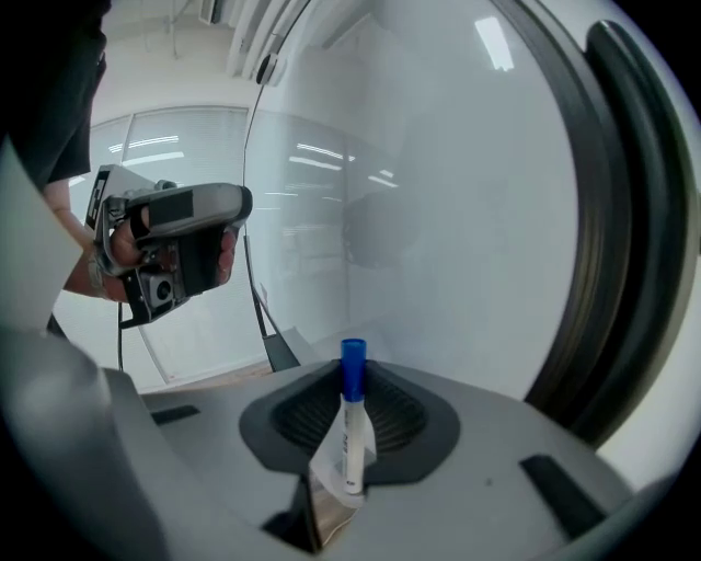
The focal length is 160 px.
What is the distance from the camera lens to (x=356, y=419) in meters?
0.103

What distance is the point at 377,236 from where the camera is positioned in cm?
10.3

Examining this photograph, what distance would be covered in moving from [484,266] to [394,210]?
0.054 metres

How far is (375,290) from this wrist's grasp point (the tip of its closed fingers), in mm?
52

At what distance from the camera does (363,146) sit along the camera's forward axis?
91mm

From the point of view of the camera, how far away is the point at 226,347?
40.63 inches

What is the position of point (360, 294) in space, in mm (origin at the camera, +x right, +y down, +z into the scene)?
(7, 11, 128)

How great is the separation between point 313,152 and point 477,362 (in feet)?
0.684

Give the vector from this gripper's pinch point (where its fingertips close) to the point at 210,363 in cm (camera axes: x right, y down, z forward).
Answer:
(-109.7, 60.0, 87.4)

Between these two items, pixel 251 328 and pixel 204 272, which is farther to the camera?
pixel 251 328

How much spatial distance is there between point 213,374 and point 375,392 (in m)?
1.607

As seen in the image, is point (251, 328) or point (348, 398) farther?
point (251, 328)

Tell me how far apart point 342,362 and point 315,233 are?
12.5 centimetres

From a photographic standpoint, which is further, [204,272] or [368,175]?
[204,272]

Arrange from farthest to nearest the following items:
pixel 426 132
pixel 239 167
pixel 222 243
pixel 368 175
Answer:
pixel 239 167 > pixel 222 243 > pixel 368 175 > pixel 426 132

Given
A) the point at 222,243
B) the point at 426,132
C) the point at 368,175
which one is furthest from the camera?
the point at 222,243

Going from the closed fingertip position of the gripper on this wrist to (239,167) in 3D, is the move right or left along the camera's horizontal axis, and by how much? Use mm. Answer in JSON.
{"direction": "left", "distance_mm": 792}

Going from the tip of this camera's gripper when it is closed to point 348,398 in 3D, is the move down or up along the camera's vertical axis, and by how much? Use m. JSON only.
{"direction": "down", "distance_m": 0.030}

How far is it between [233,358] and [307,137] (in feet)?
4.929

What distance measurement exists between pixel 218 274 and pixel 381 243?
0.482ft

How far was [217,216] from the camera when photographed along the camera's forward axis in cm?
8.8

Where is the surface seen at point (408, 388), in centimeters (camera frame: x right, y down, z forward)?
(2.7, 5.2, 6.8)

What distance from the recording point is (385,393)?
81 millimetres

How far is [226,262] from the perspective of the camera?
0.128m

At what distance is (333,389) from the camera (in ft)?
0.314

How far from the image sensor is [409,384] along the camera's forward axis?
0.072 metres

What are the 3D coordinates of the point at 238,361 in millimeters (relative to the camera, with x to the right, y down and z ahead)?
(-911, 651, 1097)
